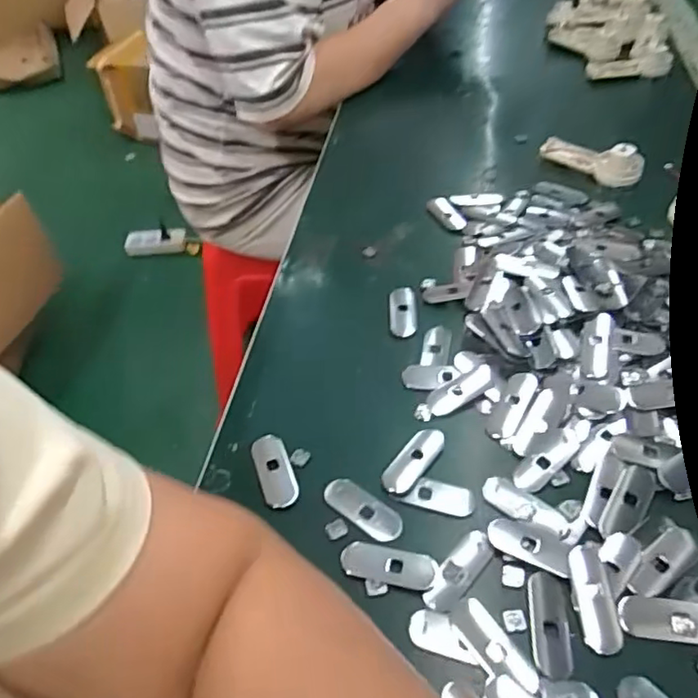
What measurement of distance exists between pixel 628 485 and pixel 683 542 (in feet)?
0.125

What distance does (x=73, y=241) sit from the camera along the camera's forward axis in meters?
1.742

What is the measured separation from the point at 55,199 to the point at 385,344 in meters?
1.803

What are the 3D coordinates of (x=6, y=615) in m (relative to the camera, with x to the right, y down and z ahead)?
(-0.098, 0.076, 0.175)

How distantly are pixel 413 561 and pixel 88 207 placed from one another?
5.870 ft

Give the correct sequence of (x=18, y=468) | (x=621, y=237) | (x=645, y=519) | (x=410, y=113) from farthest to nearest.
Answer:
(x=410, y=113) > (x=621, y=237) > (x=645, y=519) > (x=18, y=468)

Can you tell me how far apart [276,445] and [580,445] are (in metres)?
0.185

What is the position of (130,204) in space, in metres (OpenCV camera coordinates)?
(-0.647, -0.427, 1.813)

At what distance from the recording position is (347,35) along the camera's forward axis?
706mm

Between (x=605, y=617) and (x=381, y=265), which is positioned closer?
(x=605, y=617)

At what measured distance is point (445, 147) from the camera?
24.73 inches

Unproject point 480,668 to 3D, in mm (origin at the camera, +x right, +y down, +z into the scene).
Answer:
(62, 151, 289)

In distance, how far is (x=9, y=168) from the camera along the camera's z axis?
206.1 centimetres

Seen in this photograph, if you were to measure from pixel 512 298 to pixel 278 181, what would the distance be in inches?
20.33

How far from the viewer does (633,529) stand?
328 millimetres

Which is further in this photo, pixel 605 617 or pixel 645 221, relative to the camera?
pixel 645 221

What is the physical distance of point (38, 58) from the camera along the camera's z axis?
2.335 metres

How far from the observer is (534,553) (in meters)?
0.325

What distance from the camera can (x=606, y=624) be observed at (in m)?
0.300

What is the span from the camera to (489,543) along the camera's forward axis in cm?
33.1

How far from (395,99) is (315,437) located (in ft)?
1.592

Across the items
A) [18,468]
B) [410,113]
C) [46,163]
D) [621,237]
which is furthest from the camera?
[46,163]

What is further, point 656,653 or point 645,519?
point 645,519
